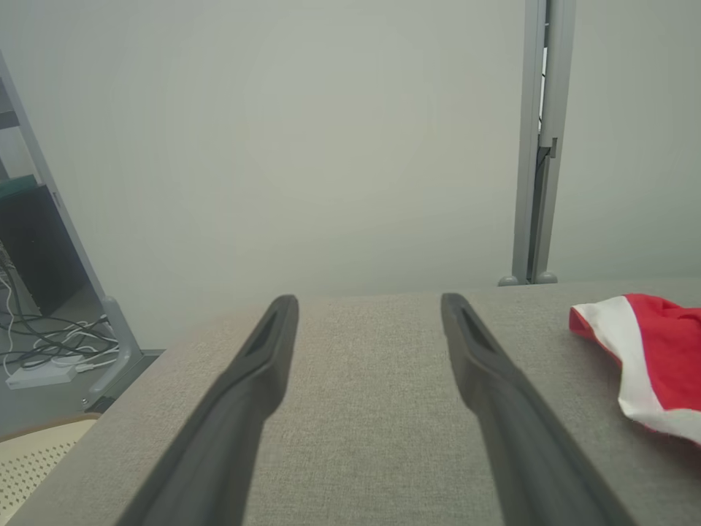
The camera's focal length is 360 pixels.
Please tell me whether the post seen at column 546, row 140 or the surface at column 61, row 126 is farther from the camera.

It would be the surface at column 61, row 126.

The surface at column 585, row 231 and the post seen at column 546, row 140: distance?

Around 19.5 centimetres, point to point.

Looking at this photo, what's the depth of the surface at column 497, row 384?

That's 7.0 centimetres.

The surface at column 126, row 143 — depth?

Looks like 75.0 centimetres.

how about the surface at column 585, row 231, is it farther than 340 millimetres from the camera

yes

